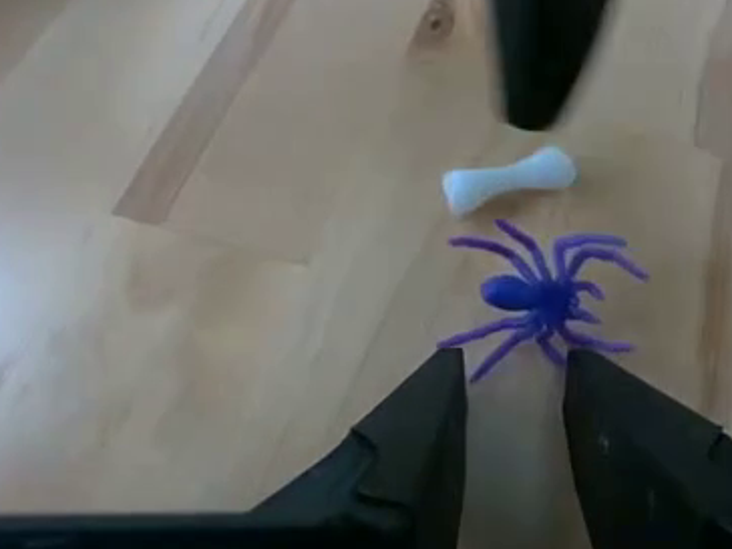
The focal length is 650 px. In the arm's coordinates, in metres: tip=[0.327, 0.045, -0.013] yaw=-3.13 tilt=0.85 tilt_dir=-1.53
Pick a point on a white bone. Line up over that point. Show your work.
White bone: pixel (507, 181)
Spot straight below the gripper: (518, 378)
Error right in the image ≈ -0.001 m
Error up in the image ≈ 0.037 m
Image right, in the arm's axes = (cos(yaw), sin(yaw)) = (cos(-3.13), sin(-3.13)) = (-1.000, -0.012)
Image up, in the arm's axes = (-sin(yaw), cos(yaw)) = (0.012, -1.000)
Move = error right × image right + error up × image up = -0.001 × (-1.000, -0.012) + 0.037 × (0.012, -1.000) = (0.001, -0.037) m
Goal = tip + move = (0.327, 0.045) + (0.001, -0.037) = (0.328, 0.008) m
Distance to move = √(0.001² + (-0.037)²) = 0.037 m
Lined up already (within 0.02 m)? 0.037 ≥ 0.02, so no
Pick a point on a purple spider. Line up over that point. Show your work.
Purple spider: pixel (537, 296)
Spot straight below the gripper: (518, 378)
Error right in the image ≈ 0.003 m
Error up in the image ≈ 0.013 m
Image right, in the arm's axes = (cos(yaw), sin(yaw)) = (cos(-3.13), sin(-3.13)) = (-1.000, -0.012)
Image up, in the arm's axes = (-sin(yaw), cos(yaw)) = (0.012, -1.000)
Move = error right × image right + error up × image up = 0.003 × (-1.000, -0.012) + 0.013 × (0.012, -1.000) = (-0.003, -0.013) m
Goal = tip + move = (0.327, 0.045) + (-0.003, -0.013) = (0.324, 0.032) m
Distance to move = √((-0.003)² + (-0.013)²) = 0.013 m
Lined up already (within 0.02 m)? 0.013 < 0.02, so yes
